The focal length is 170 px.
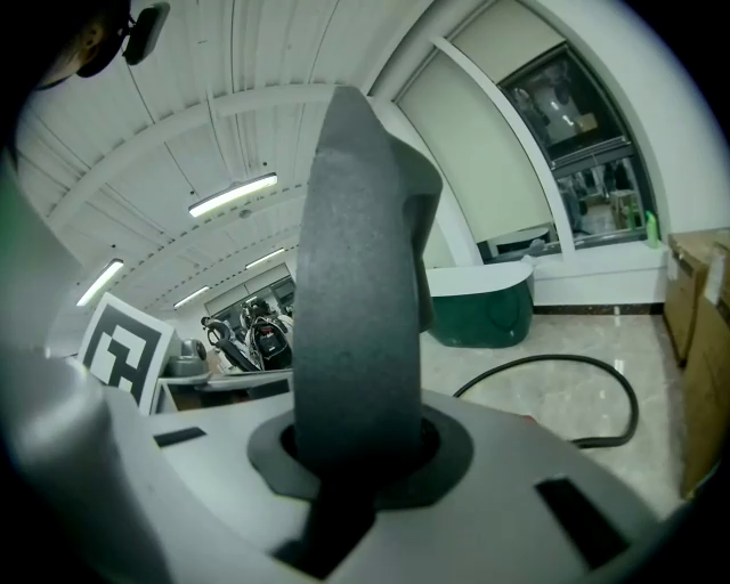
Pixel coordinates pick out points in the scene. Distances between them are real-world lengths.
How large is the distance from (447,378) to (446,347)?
0.38m

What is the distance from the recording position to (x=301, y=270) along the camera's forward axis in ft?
0.25

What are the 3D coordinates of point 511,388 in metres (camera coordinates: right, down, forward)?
(0.849, 0.548, 0.757)

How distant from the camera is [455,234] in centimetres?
151.7

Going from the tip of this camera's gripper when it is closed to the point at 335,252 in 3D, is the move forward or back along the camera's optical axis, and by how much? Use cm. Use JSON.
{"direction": "back", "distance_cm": 3.0}

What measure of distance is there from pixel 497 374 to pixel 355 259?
130.2 cm

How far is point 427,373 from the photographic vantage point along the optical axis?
4.195 ft

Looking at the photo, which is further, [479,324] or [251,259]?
[251,259]

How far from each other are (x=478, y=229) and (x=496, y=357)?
117.4 centimetres

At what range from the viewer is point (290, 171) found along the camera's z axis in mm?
2159

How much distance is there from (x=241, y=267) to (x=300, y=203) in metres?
2.52

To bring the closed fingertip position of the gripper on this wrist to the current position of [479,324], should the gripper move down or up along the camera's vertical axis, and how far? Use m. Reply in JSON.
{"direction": "down", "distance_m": 0.162}

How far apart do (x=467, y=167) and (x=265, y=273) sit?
16.597 ft

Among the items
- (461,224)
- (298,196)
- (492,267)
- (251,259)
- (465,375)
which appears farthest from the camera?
(251,259)

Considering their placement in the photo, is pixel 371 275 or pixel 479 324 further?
pixel 479 324

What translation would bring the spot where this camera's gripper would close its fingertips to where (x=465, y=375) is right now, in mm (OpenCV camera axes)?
(707, 518, 946)

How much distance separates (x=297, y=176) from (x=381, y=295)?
10.413 feet

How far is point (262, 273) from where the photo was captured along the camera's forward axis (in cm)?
448.7

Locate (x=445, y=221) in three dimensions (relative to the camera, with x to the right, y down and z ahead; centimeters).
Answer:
(78.1, -72.3, 154.6)

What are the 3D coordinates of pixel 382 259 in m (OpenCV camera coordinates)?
(0.008, -0.017, 0.079)

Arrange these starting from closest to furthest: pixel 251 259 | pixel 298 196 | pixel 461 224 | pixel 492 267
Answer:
1. pixel 492 267
2. pixel 461 224
3. pixel 298 196
4. pixel 251 259

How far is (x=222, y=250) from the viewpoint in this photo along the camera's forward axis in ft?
10.19

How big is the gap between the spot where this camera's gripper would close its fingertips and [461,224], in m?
1.81

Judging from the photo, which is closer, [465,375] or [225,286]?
[465,375]

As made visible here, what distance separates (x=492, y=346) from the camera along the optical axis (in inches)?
44.36

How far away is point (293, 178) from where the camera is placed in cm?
236.0

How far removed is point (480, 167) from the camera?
111.6 cm
